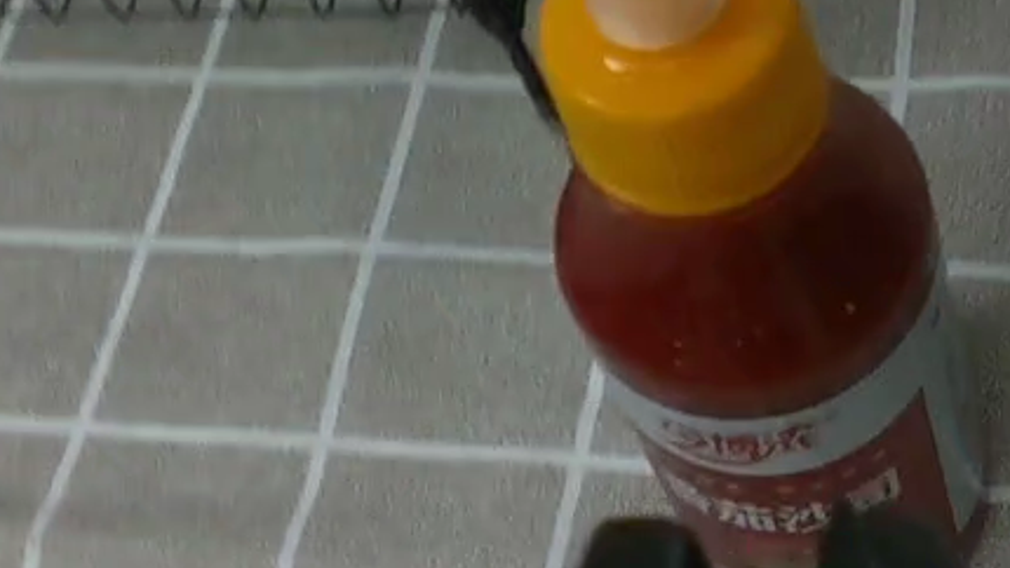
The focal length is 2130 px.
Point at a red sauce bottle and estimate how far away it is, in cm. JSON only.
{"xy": [752, 264], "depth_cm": 26.8}
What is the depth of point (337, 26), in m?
0.443
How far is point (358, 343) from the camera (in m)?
0.399
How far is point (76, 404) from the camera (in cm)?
40.4
